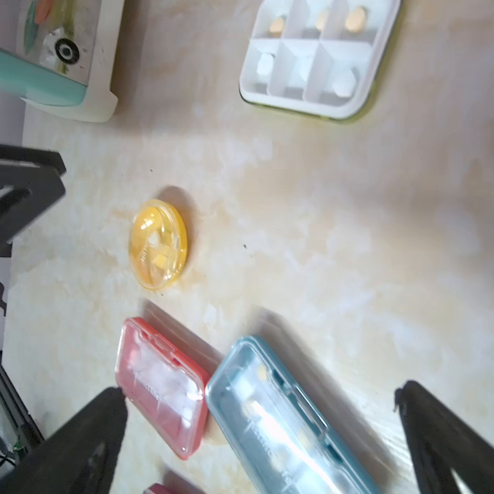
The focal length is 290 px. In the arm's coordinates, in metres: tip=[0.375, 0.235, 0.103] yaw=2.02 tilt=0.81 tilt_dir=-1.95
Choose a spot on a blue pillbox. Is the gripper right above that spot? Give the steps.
Blue pillbox: at (287, 427)
Where the gripper would land: (356, 347)
Gap right in the image ~ -0.037 m
Gap up in the image ~ -0.045 m
Image right, in the arm's axes = (cos(yaw), sin(yaw)) = (cos(2.02), sin(2.02)) = (-0.434, 0.901)
Image up, in the arm's axes = (-sin(yaw), cos(yaw)) = (-0.901, -0.434)
Move = gap right * image right + gap up * image up = -0.037 * (-0.434, 0.901) + (-0.045) * (-0.901, -0.434) = (0.057, -0.014) m
Target = tip + move = (0.375, 0.235) + (0.057, -0.014) = (0.432, 0.221) m
Length of the move = sqrt(0.057**2 + (-0.014)**2) = 0.059 m
Lined up (within 0.02 m)? 0.059 >= 0.02, so no
